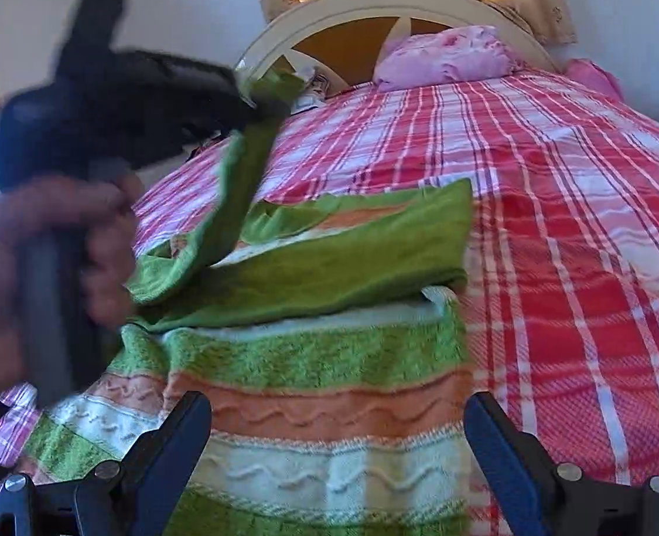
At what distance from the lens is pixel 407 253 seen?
0.857 feet

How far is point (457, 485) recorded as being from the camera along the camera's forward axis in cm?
11.8

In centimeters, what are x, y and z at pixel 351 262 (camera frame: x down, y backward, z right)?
(-0.4, -28.6, 1.8)

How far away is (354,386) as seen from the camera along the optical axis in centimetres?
18.3

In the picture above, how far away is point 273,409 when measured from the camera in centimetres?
18.6

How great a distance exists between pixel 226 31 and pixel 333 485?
2127mm

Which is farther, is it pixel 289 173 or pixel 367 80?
pixel 367 80

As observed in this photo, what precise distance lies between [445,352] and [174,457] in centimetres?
14.3

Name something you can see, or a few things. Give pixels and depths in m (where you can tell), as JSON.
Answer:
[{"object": "sleeve", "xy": [238, 192]}, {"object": "cream headboard", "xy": [391, 4], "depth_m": 1.309}, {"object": "pink pillow", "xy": [449, 51], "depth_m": 1.091}]

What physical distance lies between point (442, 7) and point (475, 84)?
0.63m

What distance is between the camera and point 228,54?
5.564 ft

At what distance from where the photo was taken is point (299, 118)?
124.5 cm

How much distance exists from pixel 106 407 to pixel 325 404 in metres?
0.19

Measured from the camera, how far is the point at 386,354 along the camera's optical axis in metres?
0.20

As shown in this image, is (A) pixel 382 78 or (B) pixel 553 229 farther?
(A) pixel 382 78

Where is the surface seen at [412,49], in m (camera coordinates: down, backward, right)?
(-0.872, -1.207, 0.322)

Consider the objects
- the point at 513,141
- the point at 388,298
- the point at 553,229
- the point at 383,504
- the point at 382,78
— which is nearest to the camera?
the point at 383,504

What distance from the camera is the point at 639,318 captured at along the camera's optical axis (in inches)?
5.86
